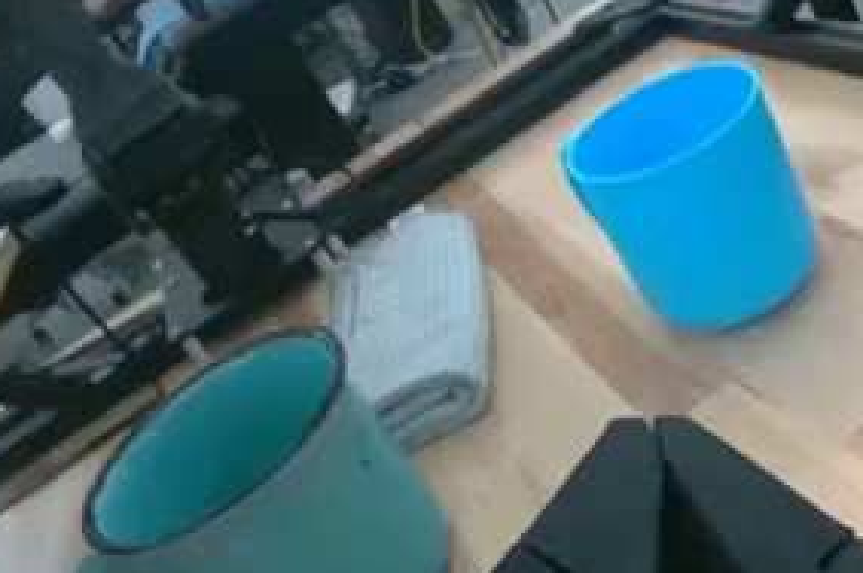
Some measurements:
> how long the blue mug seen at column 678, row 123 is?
115 mm
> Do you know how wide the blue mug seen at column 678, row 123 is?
79 mm
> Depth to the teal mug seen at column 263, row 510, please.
325 mm
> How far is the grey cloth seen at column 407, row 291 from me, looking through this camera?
562 mm
